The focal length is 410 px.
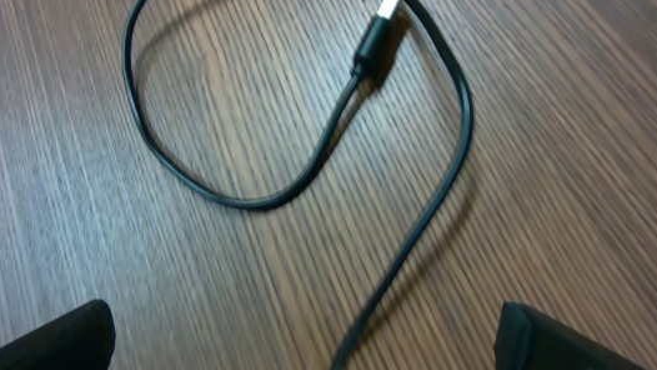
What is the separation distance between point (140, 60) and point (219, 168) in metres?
0.064

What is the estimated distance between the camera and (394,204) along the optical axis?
13.4 cm

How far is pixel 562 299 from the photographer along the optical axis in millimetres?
119

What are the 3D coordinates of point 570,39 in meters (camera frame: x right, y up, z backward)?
(0.080, 0.048, -0.136)

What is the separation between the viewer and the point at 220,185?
147 millimetres

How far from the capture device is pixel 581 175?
0.126 metres

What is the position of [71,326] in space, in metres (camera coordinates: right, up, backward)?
(-0.050, -0.028, -0.077)

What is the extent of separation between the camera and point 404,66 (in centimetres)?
14.4

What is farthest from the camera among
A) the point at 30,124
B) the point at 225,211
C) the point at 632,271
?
the point at 30,124

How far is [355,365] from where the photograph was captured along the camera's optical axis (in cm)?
12.5

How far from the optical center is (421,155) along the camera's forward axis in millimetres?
136

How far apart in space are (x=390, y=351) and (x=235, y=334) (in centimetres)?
5.0

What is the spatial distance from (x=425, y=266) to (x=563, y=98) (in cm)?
7.0

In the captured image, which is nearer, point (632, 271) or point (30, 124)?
point (632, 271)

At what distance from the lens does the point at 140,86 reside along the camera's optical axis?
0.164m

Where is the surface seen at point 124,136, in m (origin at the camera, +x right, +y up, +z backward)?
(-0.083, 0.020, -0.160)

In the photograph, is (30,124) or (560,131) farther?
(30,124)

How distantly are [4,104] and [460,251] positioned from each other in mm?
203

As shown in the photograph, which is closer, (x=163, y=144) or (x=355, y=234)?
(x=355, y=234)

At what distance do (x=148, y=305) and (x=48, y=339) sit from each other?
74mm

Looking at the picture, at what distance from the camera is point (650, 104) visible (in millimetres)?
127

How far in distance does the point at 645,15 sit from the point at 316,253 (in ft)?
0.432

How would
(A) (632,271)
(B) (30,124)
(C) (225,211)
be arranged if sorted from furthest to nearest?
(B) (30,124) > (C) (225,211) > (A) (632,271)
